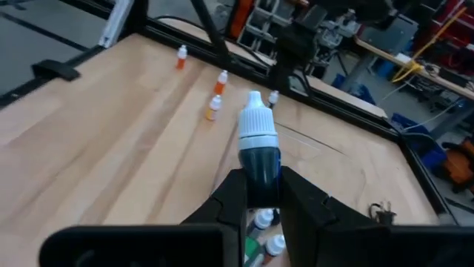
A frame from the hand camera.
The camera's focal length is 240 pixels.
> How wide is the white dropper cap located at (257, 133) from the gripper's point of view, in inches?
0.6
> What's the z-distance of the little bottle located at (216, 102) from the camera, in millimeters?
397
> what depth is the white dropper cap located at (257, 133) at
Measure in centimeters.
10.0
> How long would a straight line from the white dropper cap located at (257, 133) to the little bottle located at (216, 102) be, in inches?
12.0
